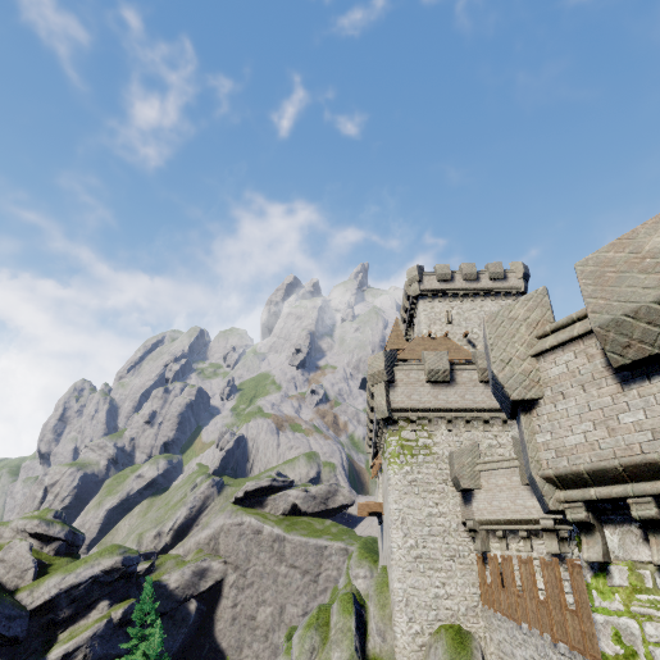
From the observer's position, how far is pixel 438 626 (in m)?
18.7

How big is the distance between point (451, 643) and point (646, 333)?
1829cm

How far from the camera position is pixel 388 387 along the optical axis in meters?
24.0

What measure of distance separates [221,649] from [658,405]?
64361mm

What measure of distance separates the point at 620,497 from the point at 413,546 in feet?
55.1

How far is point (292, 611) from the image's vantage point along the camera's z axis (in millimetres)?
49913

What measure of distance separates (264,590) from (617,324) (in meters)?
59.3

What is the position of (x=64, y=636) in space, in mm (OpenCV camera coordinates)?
(-27472, 31775, 40396)

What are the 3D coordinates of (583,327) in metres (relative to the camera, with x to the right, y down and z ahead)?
(4.17, -0.02, 6.88)

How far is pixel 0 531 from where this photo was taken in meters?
49.4

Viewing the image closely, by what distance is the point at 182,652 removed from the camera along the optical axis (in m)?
50.8

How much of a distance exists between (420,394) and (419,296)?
19563 mm

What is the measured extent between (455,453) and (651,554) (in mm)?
14647

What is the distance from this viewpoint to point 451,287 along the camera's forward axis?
4105 centimetres

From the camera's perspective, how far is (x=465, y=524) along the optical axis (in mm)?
20225

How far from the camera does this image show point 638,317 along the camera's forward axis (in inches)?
227

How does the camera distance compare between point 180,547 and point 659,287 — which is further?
point 180,547

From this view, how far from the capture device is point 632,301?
19.1ft

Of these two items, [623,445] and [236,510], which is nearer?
[623,445]

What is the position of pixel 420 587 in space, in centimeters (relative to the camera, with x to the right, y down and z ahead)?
(440, 1254, 1951)

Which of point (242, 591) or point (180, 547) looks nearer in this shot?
point (242, 591)

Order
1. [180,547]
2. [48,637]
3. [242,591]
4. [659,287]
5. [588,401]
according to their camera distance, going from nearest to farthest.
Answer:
[659,287] < [588,401] < [48,637] < [242,591] < [180,547]

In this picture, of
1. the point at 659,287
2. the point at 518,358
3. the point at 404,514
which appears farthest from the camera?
the point at 404,514
